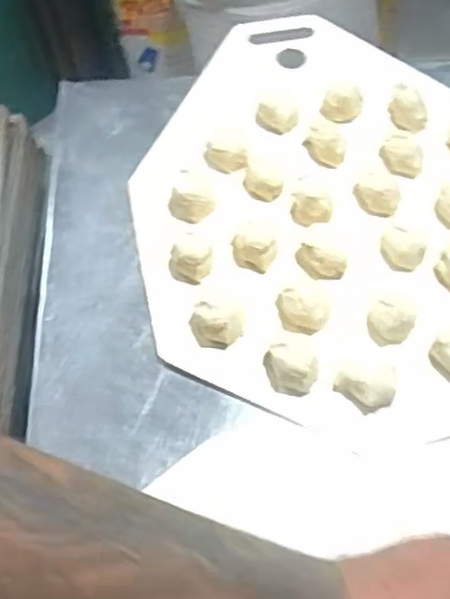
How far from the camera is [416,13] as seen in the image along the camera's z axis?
6.416 ft

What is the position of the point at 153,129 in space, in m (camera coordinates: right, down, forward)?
(-0.073, -0.180, 0.735)

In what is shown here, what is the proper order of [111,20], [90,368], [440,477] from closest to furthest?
[440,477], [90,368], [111,20]

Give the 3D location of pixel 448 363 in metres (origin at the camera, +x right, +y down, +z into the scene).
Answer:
(0.181, 0.052, 0.535)

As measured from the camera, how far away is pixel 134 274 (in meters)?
0.636

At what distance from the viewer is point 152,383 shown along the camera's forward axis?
57.3 cm

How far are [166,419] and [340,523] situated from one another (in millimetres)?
158

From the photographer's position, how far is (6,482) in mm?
308

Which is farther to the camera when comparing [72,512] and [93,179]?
[93,179]

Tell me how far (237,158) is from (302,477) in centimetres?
30.8

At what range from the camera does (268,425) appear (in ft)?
1.789

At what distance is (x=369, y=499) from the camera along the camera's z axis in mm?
518

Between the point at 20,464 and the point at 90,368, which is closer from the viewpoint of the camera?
the point at 20,464

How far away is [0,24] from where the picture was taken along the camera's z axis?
1.586 meters

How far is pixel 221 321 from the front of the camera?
0.560m

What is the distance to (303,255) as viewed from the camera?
60.3 cm

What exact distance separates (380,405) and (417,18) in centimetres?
176.1

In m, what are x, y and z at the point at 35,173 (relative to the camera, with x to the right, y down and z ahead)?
(-0.248, -0.169, 0.941)

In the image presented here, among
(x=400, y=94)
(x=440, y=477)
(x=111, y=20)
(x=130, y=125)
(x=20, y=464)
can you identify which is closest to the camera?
(x=20, y=464)

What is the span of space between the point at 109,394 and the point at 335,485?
0.646 feet

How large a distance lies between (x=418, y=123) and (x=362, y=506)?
0.376m

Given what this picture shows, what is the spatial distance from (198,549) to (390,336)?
27.7 centimetres

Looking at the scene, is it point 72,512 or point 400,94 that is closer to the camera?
point 72,512
